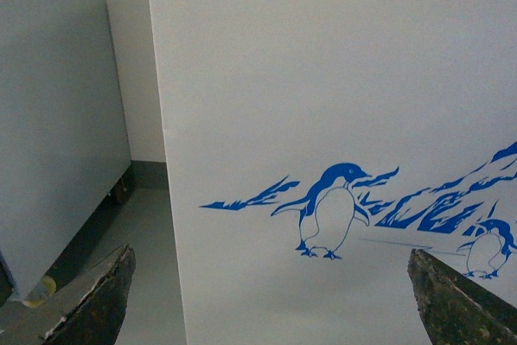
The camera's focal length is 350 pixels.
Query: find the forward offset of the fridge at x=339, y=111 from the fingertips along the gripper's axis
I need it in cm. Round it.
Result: 23
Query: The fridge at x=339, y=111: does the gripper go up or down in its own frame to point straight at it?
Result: down
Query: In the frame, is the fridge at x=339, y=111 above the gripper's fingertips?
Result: yes
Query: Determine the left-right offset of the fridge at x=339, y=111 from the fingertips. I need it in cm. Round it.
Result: 8 to the right
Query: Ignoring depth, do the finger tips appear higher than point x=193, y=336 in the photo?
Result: yes
